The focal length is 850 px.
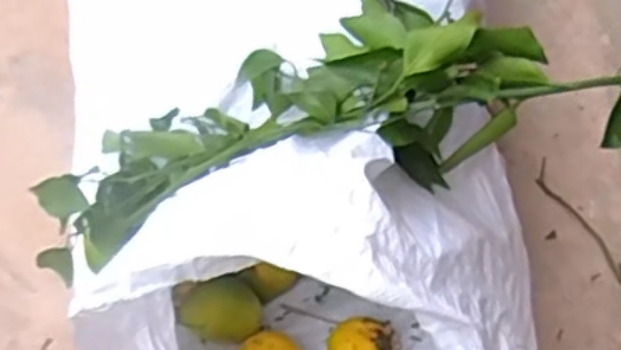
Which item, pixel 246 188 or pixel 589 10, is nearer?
pixel 246 188

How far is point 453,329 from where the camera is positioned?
21.39 inches

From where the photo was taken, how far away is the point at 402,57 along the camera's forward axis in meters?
0.559

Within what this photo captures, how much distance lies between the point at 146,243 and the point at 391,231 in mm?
161

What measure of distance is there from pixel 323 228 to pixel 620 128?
0.675 feet

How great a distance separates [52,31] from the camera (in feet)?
3.248

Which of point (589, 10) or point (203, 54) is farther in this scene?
point (589, 10)

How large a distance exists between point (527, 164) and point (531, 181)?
0.020m

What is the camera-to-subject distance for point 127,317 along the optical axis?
0.581 metres

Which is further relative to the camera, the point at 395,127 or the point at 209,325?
the point at 209,325

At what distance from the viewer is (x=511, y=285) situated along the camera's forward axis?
61.6 centimetres

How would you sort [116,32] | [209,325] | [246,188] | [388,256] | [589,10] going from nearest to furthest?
1. [388,256]
2. [246,188]
3. [209,325]
4. [116,32]
5. [589,10]

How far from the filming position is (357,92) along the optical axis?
22.81 inches

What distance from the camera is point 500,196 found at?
27.23 inches

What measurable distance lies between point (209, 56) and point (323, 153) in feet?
0.677

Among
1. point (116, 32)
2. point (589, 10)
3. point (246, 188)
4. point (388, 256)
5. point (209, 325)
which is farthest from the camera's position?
point (589, 10)

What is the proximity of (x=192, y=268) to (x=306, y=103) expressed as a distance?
5.29 inches

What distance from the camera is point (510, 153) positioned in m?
0.907

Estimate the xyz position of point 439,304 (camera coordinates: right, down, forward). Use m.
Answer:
(0.079, 0.080, 0.520)

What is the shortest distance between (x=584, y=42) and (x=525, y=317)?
0.488 meters

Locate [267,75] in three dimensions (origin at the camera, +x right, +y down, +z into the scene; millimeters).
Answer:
(-33, -77, 671)

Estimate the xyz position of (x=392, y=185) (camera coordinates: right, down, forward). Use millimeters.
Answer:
(59, 7, 613)

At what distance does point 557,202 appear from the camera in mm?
875
